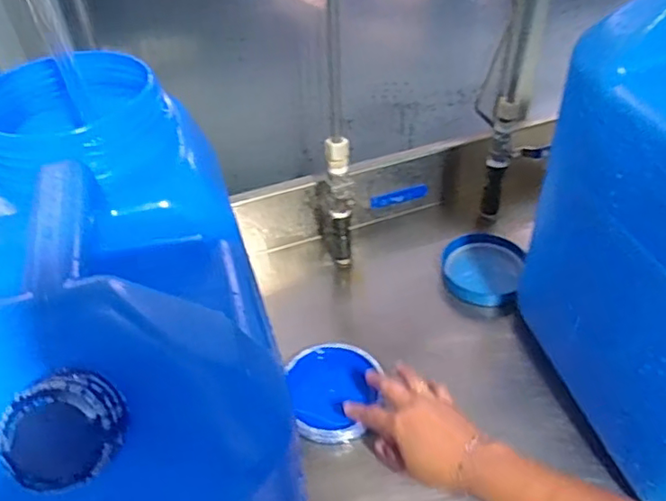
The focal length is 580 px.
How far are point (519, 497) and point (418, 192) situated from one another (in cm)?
42.1

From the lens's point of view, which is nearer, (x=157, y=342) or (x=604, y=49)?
(x=157, y=342)

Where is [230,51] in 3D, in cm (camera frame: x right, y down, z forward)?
(-14.3, -27.9, 81.8)

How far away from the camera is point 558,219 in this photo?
590 millimetres

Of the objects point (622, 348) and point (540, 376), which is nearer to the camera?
point (622, 348)

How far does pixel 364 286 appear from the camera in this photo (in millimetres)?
915

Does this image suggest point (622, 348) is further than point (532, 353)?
No

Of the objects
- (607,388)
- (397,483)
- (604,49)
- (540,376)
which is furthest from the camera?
(540,376)

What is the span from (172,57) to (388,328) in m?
0.502

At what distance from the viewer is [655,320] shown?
474 mm

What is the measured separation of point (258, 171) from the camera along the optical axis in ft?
3.073

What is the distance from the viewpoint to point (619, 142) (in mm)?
486

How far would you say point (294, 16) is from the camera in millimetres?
800

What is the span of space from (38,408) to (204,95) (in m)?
0.717

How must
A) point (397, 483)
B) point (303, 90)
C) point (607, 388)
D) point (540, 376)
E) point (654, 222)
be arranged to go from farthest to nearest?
1. point (303, 90)
2. point (540, 376)
3. point (397, 483)
4. point (607, 388)
5. point (654, 222)

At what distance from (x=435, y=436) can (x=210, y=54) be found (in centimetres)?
59.0

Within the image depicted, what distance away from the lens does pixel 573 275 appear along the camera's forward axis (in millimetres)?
574

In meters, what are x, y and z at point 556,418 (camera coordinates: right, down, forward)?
(0.256, 0.192, 0.666)

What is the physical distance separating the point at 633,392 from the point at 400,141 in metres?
0.570

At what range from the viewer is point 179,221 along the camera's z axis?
360 millimetres

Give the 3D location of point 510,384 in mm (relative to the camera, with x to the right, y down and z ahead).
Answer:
(224, 169, 734)

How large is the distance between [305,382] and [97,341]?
0.469 meters

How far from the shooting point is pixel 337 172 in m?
0.749
